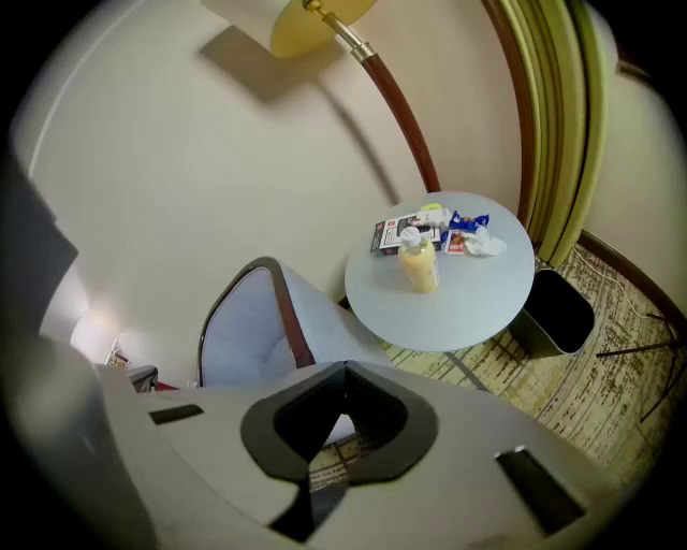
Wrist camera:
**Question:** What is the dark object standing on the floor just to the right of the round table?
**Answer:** It is a black trash bin.

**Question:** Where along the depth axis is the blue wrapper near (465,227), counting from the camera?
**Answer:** In this image, the depth of the blue wrapper near (465,227) is roughly 35.3 cm.

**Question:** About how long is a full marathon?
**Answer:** About 42 kilometres

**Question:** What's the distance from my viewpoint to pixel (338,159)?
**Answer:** From the lens, pixel (338,159) is about 70.4 cm away.

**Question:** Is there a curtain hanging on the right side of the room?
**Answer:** Yes, a yellow-green curtain hangs there.

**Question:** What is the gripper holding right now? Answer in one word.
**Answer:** Nothing

